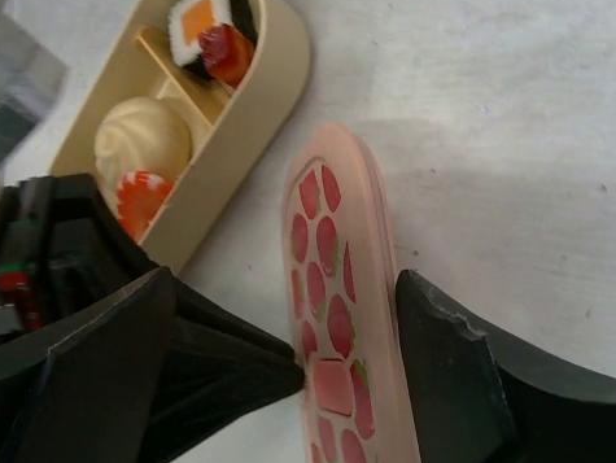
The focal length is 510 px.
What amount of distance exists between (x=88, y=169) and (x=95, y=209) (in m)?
0.165

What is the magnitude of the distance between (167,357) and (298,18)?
0.166 metres

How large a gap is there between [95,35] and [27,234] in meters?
0.278

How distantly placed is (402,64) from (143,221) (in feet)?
0.496

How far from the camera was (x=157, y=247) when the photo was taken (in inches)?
9.91

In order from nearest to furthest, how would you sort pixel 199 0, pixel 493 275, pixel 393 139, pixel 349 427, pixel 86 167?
pixel 349 427, pixel 493 275, pixel 393 139, pixel 199 0, pixel 86 167

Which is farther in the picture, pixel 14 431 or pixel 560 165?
pixel 560 165

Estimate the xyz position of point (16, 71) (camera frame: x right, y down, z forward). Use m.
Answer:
(-0.062, -0.034, 0.107)

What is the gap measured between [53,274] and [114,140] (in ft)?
0.478

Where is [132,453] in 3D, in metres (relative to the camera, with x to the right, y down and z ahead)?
(-0.041, 0.051, 0.117)

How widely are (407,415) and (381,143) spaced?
12.4 cm

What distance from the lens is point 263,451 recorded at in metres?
0.246

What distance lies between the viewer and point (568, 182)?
0.594ft

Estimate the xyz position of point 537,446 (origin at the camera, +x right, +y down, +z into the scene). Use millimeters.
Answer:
(28, 26, 62)

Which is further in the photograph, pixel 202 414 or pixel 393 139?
pixel 393 139

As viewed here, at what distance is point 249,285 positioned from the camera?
26.1 centimetres

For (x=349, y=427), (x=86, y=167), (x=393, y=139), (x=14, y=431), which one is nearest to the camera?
(x=14, y=431)

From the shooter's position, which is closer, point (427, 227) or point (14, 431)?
point (14, 431)

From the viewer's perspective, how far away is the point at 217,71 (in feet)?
0.782

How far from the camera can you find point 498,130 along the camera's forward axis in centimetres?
19.7

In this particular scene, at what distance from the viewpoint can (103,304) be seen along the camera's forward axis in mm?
113

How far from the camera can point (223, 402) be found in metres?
0.201

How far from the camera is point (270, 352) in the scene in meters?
0.210
